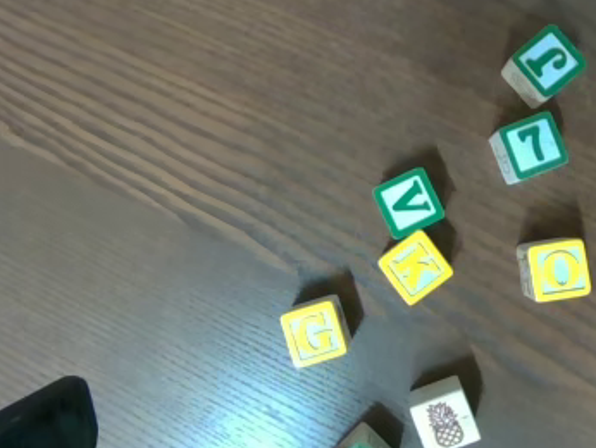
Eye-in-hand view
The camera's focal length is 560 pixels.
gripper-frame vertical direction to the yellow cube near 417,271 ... down
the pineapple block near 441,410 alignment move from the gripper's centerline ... right by 0.044 metres and down by 0.153 metres
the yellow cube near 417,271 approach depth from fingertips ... 0.184 metres
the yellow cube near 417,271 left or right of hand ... right
